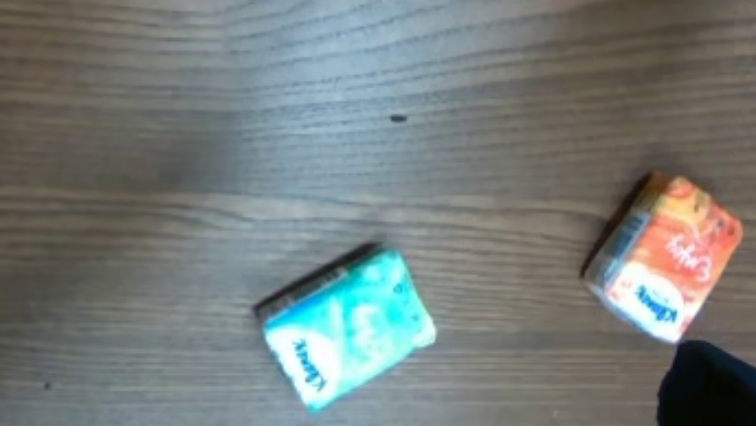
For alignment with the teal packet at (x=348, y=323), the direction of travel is right.
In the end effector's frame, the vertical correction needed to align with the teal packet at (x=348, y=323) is 17 cm down.
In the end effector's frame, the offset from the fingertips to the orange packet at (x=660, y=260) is 18 cm right, 15 cm down and 23 cm forward.
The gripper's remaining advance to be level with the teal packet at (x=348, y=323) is 19 cm.
